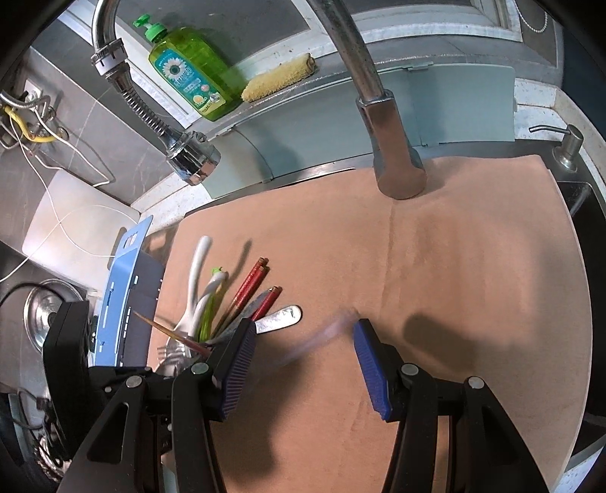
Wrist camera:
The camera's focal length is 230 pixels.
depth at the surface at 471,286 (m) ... 0.134
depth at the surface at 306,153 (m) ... 0.282
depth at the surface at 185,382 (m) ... 0.066
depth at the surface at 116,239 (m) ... 0.530
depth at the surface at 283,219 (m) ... 0.245
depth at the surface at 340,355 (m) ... 0.164
